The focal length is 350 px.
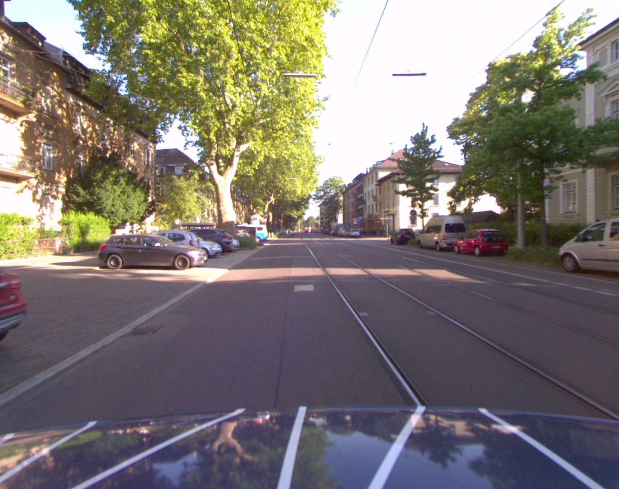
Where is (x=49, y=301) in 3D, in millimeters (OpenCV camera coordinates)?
(-6274, 1372, 8402)

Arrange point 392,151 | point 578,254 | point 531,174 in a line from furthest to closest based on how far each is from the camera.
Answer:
point 392,151
point 531,174
point 578,254

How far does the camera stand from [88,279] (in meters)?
11.9

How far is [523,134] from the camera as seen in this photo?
13.0 metres

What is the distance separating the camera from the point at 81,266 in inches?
600

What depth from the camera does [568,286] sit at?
10.1 m

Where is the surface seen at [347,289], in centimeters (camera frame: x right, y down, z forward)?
(101, 120, 946)

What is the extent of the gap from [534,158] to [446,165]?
41.8 metres

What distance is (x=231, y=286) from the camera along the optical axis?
35.6ft

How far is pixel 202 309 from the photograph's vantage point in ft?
25.9

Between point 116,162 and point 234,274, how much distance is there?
62.9ft

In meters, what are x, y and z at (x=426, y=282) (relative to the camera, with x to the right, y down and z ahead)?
(3.47, 1.11, 10.51)

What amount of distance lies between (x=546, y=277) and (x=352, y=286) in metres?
7.04

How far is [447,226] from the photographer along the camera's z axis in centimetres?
2355

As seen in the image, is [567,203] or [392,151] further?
[392,151]

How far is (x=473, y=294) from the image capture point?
861 cm

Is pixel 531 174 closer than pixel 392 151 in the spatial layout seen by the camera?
Yes

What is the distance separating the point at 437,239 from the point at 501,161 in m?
8.67

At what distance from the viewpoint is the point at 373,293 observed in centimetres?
884

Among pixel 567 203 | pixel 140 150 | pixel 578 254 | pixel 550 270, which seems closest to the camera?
pixel 578 254

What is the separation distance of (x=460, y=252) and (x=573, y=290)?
12293mm

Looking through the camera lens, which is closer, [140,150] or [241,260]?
[241,260]

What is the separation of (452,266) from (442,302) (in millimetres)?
7770
